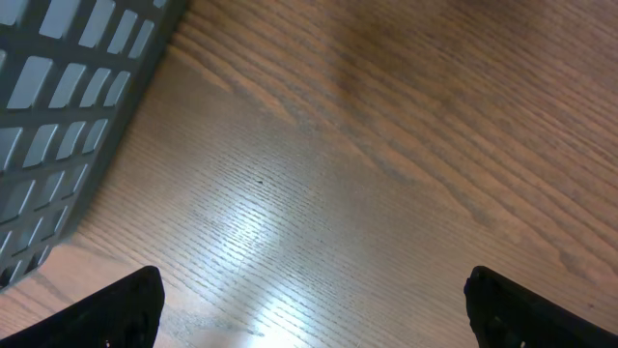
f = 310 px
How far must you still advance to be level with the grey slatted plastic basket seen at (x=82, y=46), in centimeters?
9.4 cm
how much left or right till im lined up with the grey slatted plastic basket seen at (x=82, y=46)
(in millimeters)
left 112 mm
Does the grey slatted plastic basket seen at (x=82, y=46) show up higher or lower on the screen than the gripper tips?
higher
